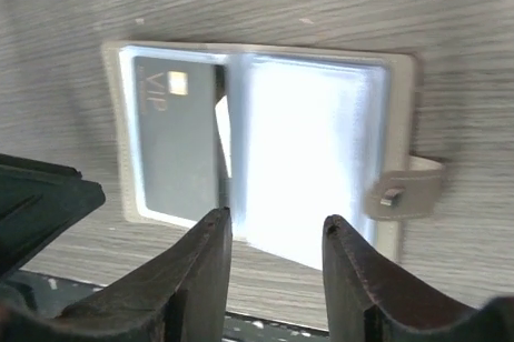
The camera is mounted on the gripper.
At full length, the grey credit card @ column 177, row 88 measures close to 8.5 cm.
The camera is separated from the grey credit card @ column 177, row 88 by 24.2 cm.
